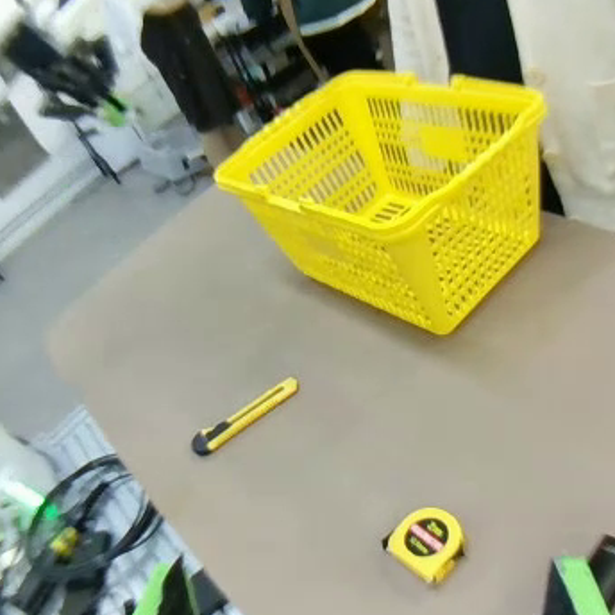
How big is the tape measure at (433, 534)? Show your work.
True size ≈ 5.8 cm
Edges: (407, 568), (450, 514)
Size in the image = sqrt((450 - 407)^2 + (568 - 514)^2) = 69 px
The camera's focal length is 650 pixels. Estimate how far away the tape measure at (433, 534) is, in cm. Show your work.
Depth = focal length * true size / size in the image = 650 * 5.8 / 69 = 54.6 cm
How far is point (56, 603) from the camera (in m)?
0.846
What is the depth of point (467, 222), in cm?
62.3
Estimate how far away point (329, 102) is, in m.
0.833
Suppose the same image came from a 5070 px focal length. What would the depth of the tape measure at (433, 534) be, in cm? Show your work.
Depth = focal length * true size / size in the image = 5070 * 5.8 / 69 = 426.2 cm
